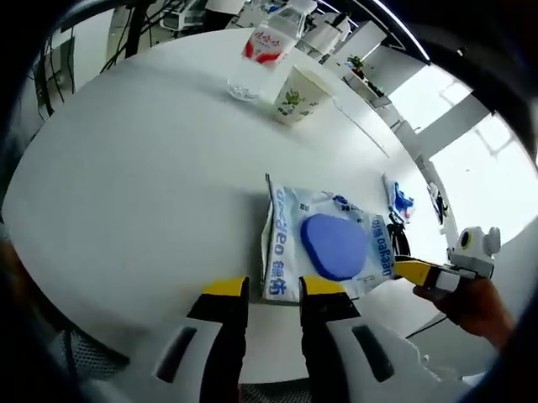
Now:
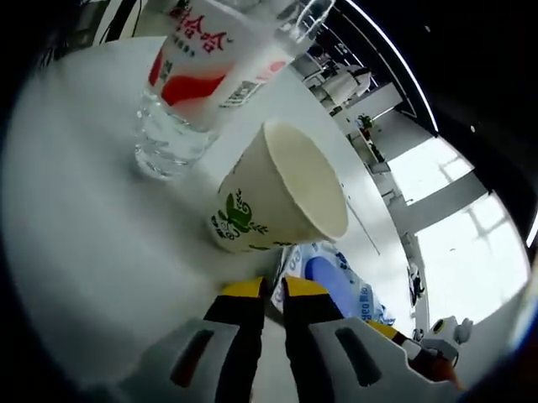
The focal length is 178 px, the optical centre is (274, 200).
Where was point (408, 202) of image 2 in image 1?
[416, 131]
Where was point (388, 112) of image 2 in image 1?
[376, 49]
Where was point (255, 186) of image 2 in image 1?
[298, 84]
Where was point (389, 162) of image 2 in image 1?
[389, 95]
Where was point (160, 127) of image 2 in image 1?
[256, 71]
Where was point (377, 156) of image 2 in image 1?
[376, 92]
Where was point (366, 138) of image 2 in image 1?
[361, 77]
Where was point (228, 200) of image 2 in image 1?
[286, 95]
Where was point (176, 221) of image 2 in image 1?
[262, 114]
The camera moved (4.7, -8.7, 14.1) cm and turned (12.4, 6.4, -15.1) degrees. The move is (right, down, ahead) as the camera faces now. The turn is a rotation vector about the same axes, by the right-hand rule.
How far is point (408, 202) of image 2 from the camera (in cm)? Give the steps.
Same point in image 1: (416, 131)
Lens distortion: too large to triangulate
Estimated depth ≈ 258.9 cm
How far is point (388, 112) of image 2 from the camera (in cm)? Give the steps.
Same point in image 1: (376, 49)
Lens distortion: too large to triangulate
Estimated depth ≈ 499.4 cm
